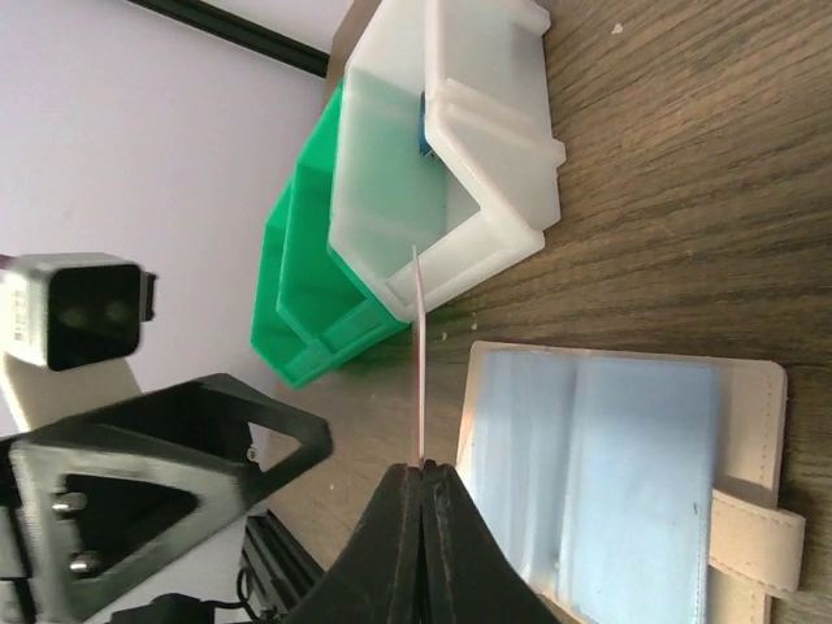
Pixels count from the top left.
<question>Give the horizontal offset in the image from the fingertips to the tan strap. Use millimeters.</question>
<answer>Right: 91 mm.</answer>
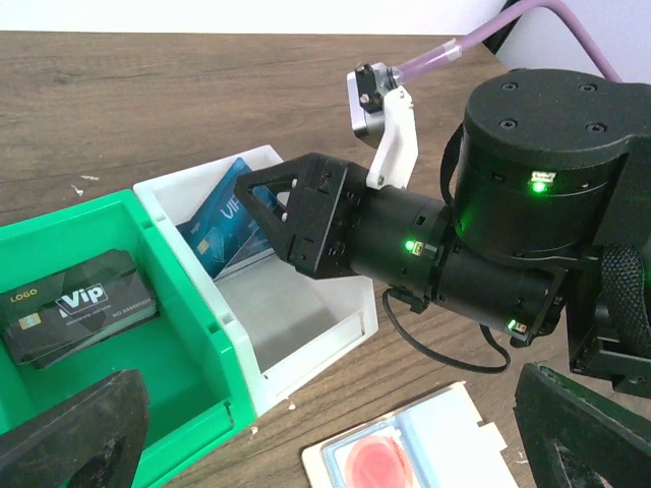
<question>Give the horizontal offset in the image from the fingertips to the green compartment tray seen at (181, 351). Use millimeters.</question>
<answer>Left: 114 mm.</answer>
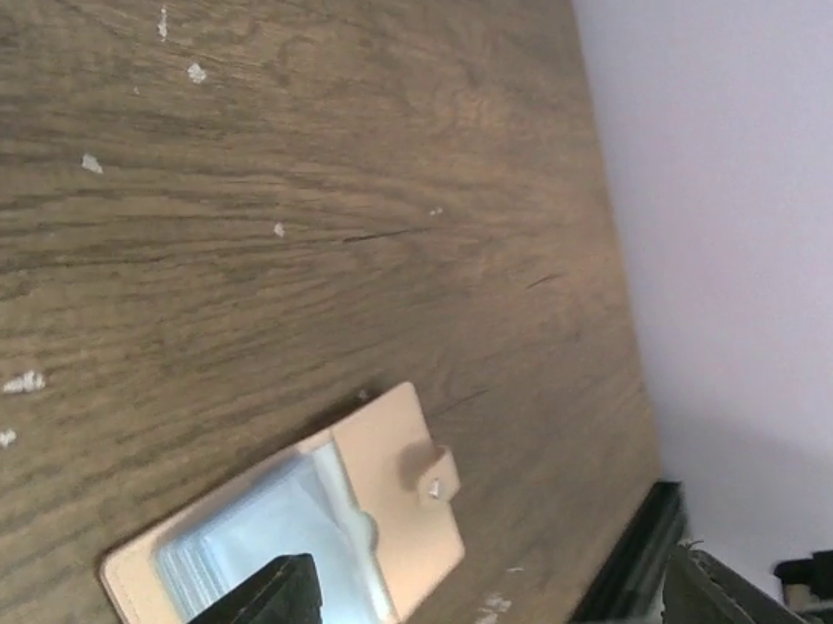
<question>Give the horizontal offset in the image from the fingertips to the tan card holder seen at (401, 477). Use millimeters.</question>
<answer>Left: 44 mm.</answer>
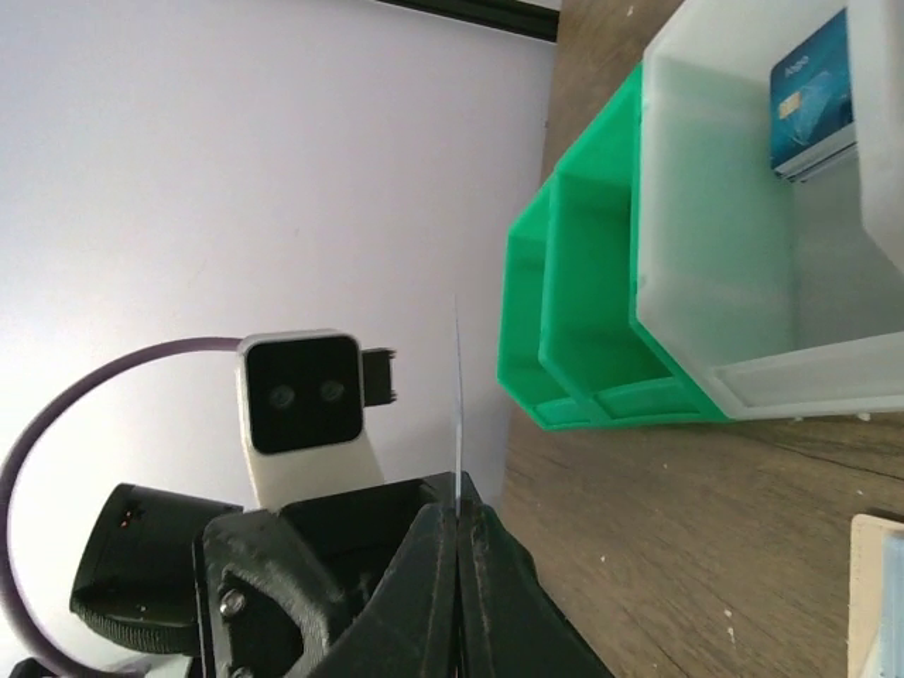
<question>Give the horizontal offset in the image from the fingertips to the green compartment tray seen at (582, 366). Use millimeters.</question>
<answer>Right: 82 mm.</answer>
